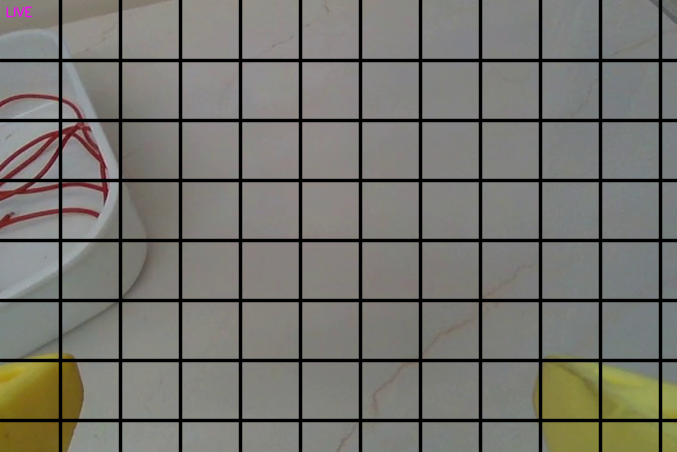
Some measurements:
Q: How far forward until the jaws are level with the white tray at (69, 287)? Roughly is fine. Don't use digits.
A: Eleven centimetres
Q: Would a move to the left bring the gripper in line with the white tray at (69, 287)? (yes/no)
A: Yes
